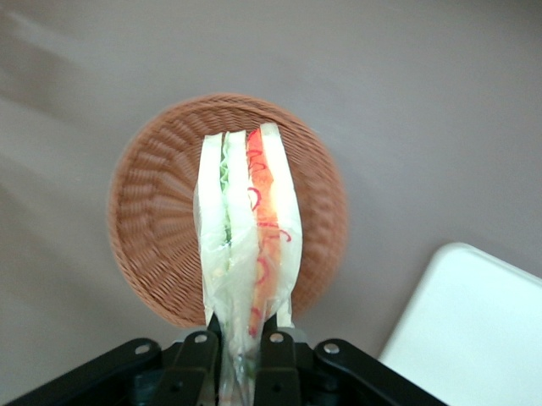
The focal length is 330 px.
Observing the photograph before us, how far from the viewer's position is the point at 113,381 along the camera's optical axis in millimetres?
95

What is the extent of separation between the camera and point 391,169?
1.384 feet

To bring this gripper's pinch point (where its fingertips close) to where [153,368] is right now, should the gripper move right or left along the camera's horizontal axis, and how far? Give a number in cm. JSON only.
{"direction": "left", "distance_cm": 2.7}

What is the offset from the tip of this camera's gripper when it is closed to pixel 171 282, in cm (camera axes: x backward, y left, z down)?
(-27.1, 12.3, 4.8)

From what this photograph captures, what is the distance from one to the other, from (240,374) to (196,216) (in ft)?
0.260

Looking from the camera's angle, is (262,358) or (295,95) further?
(295,95)

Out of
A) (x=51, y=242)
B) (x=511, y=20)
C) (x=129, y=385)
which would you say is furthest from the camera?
(x=51, y=242)

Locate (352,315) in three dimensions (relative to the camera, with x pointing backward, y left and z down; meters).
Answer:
(-0.433, -0.105, 0.143)

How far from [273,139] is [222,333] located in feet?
0.381

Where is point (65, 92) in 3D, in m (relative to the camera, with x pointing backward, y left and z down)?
(-0.466, 0.297, -0.164)

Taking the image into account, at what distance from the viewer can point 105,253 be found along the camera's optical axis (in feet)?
1.538

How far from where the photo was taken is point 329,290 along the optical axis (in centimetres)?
43.6

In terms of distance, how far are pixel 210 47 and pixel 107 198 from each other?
254mm

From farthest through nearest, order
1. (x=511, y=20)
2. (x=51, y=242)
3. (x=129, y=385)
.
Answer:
(x=51, y=242) > (x=511, y=20) > (x=129, y=385)

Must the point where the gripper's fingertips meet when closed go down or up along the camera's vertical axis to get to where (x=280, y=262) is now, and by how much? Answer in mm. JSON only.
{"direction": "up", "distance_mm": 28}

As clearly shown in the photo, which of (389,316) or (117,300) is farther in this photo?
(117,300)

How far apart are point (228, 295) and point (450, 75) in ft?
1.371

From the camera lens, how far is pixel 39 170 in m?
0.475

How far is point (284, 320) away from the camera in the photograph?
133 mm

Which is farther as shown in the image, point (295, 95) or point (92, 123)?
point (92, 123)

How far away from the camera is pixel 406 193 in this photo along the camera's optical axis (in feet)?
1.381

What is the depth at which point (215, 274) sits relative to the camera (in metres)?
0.141

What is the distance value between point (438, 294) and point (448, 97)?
0.822 ft

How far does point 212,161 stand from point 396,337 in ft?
1.204

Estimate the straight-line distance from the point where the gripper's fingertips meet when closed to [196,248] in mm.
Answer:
286

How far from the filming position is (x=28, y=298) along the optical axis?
484 millimetres

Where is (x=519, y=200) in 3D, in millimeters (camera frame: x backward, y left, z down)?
(-406, -307, -8)
